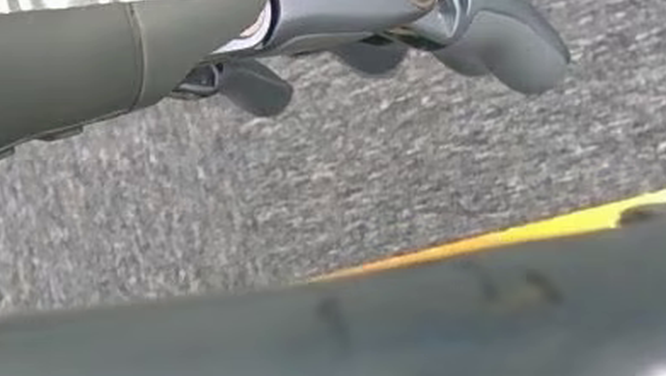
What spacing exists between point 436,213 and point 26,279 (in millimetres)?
407

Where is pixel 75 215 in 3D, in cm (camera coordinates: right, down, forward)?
(-24.0, 2.7, 70.4)

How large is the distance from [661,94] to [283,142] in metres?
0.296

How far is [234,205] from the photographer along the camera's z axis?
637 mm

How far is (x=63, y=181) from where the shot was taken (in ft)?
2.341

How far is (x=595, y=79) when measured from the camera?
0.524 metres

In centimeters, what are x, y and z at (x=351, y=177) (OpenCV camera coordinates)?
(1.6, -0.7, 59.5)

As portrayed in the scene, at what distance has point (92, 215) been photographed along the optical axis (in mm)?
697

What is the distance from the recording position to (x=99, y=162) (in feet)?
2.293

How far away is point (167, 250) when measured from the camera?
0.661 m

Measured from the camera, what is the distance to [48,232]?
2.343ft

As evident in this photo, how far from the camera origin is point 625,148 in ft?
1.674

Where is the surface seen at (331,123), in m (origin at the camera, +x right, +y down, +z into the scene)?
(0.000, -0.051, 0.604)

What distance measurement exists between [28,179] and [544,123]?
491 millimetres

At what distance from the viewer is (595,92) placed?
0.523 m
